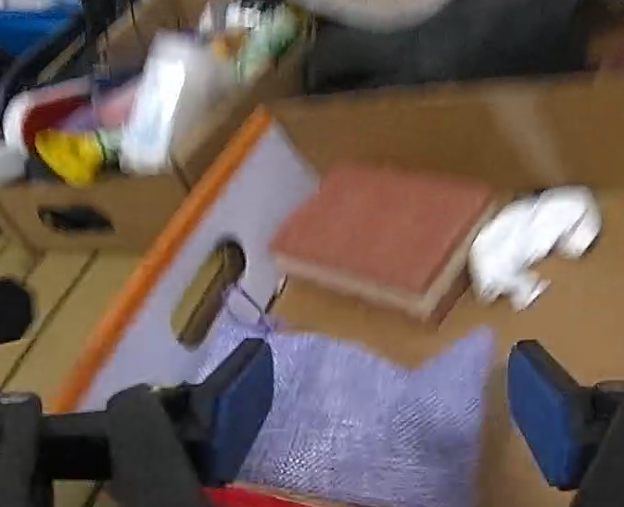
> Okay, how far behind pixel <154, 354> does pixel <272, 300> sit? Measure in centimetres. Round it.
6
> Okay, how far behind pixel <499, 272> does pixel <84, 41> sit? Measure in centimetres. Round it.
40
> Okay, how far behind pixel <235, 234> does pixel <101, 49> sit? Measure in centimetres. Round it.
23
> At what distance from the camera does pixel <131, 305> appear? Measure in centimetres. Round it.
30
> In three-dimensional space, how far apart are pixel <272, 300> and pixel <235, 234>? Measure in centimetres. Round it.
4
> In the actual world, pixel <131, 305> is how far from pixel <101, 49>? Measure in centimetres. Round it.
37
